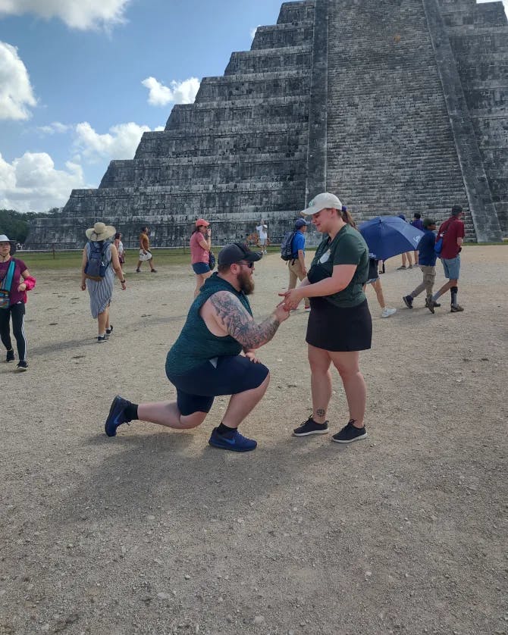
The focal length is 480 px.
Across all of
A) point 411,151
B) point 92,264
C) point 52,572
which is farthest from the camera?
point 411,151

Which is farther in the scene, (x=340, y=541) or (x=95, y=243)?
(x=95, y=243)

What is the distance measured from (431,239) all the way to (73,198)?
24.0m

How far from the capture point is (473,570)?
244 centimetres

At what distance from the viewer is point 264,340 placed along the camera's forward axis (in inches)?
136

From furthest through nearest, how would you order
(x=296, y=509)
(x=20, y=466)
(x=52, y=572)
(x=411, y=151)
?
(x=411, y=151) → (x=20, y=466) → (x=296, y=509) → (x=52, y=572)

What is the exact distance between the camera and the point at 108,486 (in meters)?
3.32

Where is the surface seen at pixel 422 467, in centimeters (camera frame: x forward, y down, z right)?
(344, 107, 120)

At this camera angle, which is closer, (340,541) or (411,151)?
(340,541)

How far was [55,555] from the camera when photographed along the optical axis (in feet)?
8.70

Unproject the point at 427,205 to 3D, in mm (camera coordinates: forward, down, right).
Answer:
(21719, -5030, 7792)

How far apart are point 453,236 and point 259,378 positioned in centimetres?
602

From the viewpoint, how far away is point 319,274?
3.71 m

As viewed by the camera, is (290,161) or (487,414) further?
(290,161)

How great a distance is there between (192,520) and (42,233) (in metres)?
27.5

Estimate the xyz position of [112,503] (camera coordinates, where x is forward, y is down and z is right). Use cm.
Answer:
(311, 120, -91)

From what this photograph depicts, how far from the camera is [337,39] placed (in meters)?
31.3

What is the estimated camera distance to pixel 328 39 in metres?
31.6

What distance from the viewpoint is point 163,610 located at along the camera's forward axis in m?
2.26

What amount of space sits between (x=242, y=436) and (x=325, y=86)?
28.6 m

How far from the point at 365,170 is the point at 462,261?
10.8 meters

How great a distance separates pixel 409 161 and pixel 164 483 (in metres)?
23.7

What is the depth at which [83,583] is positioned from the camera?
2432mm
